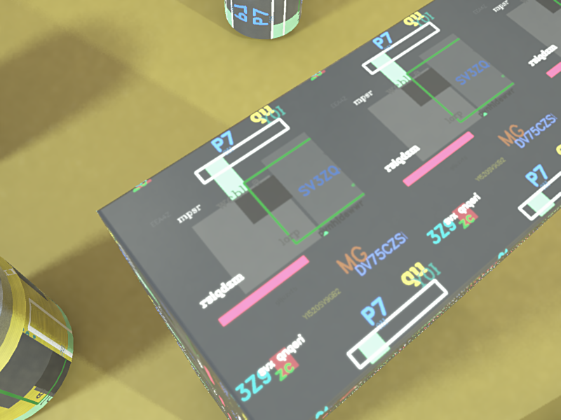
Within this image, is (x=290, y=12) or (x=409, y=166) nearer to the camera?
(x=409, y=166)

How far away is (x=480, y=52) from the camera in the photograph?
0.140 metres

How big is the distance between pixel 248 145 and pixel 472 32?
0.069m

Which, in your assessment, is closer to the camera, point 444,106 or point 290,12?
point 444,106

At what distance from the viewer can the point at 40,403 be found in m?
0.301

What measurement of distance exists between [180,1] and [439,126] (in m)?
0.383

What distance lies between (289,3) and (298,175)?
0.324 m

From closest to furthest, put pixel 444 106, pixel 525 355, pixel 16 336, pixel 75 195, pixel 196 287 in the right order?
pixel 196 287 < pixel 444 106 < pixel 16 336 < pixel 525 355 < pixel 75 195

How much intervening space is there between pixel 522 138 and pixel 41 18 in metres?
0.427

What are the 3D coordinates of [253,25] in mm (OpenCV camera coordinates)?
(-21, -143, 422)

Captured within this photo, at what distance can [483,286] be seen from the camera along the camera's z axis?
354 millimetres

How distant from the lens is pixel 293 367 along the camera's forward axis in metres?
0.104

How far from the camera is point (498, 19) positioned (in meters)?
0.146

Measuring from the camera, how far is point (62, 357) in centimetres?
30.4

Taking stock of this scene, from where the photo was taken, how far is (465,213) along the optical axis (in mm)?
119

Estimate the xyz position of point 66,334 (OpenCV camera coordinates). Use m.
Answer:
(-0.123, 0.072, 0.314)

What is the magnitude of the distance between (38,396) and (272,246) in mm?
239

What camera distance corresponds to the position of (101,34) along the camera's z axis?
43.8 centimetres

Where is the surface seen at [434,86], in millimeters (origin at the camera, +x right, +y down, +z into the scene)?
(38, -31, 135)

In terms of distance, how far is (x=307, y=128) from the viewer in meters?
0.128

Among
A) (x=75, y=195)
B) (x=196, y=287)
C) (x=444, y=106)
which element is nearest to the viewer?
(x=196, y=287)

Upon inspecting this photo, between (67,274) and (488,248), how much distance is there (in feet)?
0.971
